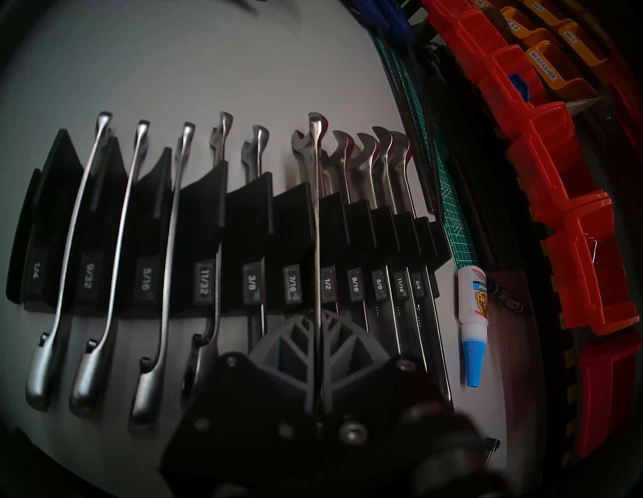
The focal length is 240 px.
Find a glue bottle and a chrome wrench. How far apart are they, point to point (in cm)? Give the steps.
Glue bottle: pixel (472, 279), depth ≈ 21.5 cm
Chrome wrench: pixel (97, 357), depth ≈ 7.1 cm
Gap across the image ≈ 22.2 cm
Depth gap = 21.5 - 7.1 = 14.4 cm
Distance = √(gap across the image² + depth gap²) = √(22.2² + 14.4²) = 26.5 cm
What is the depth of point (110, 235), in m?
0.08
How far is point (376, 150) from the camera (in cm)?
16.7
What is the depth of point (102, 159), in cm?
8.2
